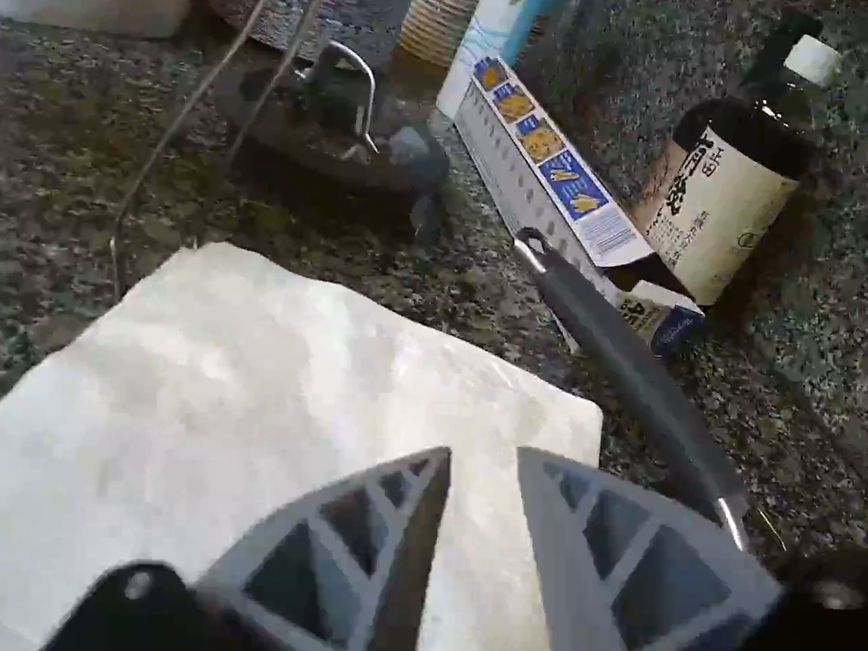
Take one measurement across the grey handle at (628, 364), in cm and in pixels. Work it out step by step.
Actual size ≈ 15.9 cm
Edges: (531, 227), (740, 524)
Apparent size = √((740 - 531)² + (524 - 227)²) = 363 px
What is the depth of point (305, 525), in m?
0.088
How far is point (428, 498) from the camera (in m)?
0.103
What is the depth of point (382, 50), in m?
0.616
